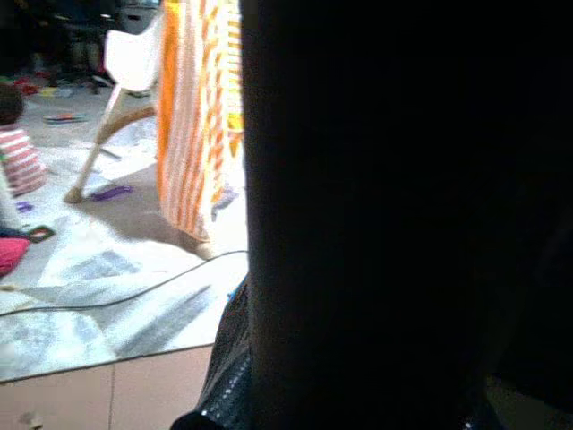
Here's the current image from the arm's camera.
Prompt: Determine whether the point at (184,209) is positioned at a distance of less than 70cm from the camera. (yes/no)
Response: no

Prompt: What's the camera depth reading for the point at (324,209)?
Response: ~6.3cm

Prompt: Could you estimate how far the point at (475,304) is from the camera?
Response: ~6.4cm

Prompt: Estimate the distance from the camera to the point at (180,340).
Response: ~96.5cm

Prompt: Is the point at (148,385) located more distant from the camera compared to the point at (481,252)? (yes/no)
Response: yes

